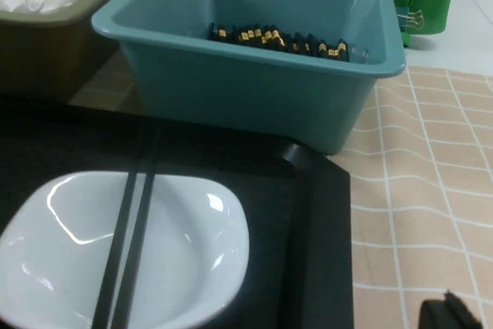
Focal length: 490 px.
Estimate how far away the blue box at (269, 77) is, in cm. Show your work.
Real size ≈ 19.0 cm
Edge pixels: (133, 77), (388, 77)
Apparent size = 388 - 133 = 255 px
Depth = focal length * real size / apparent size = 490 * 19.0 / 255 = 36.5 cm
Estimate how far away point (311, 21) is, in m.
0.60
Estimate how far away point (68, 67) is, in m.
0.39
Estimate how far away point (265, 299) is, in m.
0.29
